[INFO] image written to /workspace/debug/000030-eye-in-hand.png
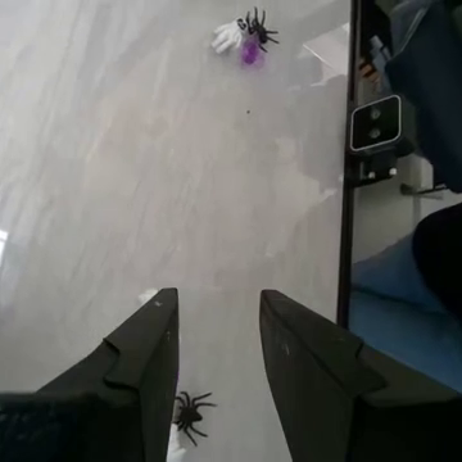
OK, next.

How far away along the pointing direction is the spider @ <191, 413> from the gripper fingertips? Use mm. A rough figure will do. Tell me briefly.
About 96 millimeters along the axis.
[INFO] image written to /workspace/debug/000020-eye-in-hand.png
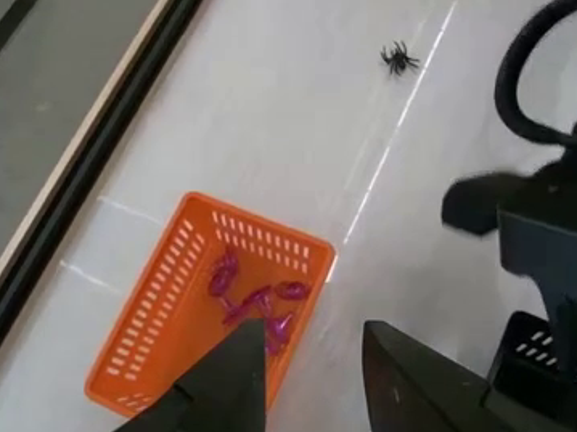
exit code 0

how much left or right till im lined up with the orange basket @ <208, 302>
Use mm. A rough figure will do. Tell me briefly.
That's 56 millimeters left.
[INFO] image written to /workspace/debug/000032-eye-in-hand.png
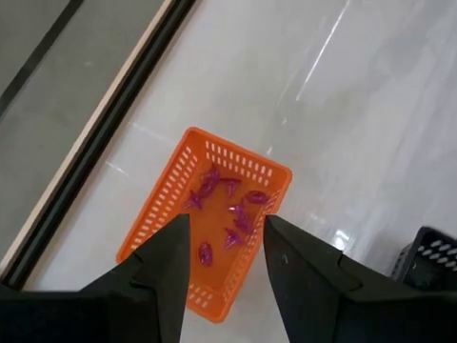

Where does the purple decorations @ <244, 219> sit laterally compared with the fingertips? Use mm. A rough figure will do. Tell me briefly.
Probably 37 millimeters right.
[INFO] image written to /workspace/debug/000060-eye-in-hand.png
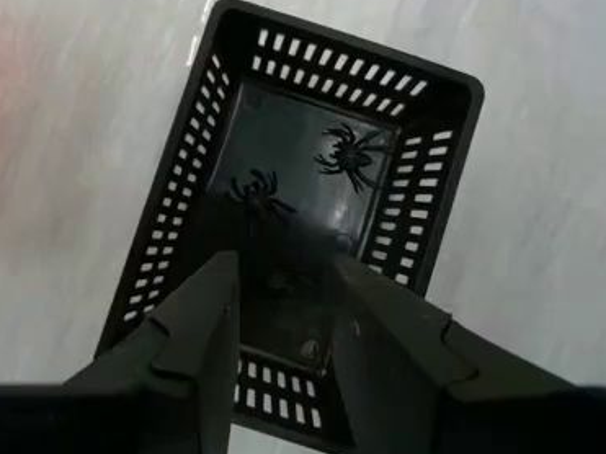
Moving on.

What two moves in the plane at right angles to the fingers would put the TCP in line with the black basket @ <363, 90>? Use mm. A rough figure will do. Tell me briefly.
That's 47 millimeters right and 13 millimeters up.
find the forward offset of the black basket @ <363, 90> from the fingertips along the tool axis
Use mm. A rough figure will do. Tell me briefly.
About 141 millimeters, forward only.
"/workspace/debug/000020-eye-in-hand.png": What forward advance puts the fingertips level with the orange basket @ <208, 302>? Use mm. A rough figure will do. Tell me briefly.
Around 260 millimeters to go.
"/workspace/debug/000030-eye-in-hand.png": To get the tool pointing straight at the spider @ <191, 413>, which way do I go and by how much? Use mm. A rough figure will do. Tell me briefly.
Go 5 millimeters left and 126 millimeters down.
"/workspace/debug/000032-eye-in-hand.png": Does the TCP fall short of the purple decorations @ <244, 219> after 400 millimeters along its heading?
No.
